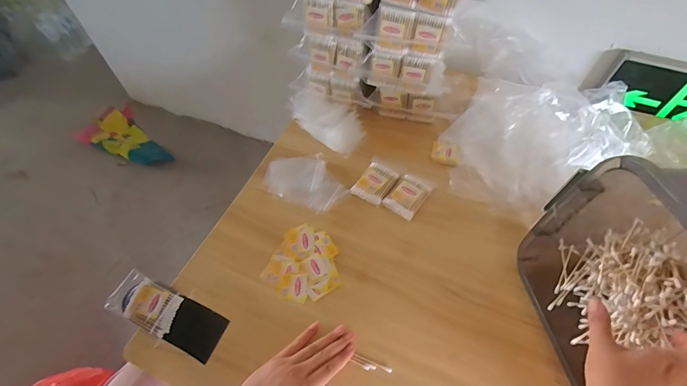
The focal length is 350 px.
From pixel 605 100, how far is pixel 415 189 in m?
0.341

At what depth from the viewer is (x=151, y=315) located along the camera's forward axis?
511mm

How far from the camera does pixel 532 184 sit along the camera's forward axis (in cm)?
56.3

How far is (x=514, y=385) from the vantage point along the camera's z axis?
44.7cm

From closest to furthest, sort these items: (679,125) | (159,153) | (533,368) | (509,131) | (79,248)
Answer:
(533,368) → (509,131) → (679,125) → (79,248) → (159,153)

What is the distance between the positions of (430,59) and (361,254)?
347mm

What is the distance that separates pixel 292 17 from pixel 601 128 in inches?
21.21

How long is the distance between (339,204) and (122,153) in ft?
3.697

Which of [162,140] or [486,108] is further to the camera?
[162,140]

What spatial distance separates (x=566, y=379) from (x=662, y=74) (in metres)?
0.577

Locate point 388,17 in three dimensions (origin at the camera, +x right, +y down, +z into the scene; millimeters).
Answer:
(71, -279, 551)

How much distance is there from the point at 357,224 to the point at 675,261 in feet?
1.363

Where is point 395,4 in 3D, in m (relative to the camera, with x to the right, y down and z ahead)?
(0.080, -0.289, 0.533)

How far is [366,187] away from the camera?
0.602 m

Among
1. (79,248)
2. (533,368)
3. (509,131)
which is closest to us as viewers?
(533,368)

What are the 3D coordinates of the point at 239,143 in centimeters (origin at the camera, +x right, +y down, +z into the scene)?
(-37.7, -18.1, 126.2)

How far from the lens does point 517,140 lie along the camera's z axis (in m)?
0.573

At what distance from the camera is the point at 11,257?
1049 mm

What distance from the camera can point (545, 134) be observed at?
556mm

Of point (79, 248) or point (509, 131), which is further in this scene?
point (79, 248)

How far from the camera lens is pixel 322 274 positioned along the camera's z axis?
0.534 m

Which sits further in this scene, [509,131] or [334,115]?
[334,115]

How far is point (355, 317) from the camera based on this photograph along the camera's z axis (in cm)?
51.0
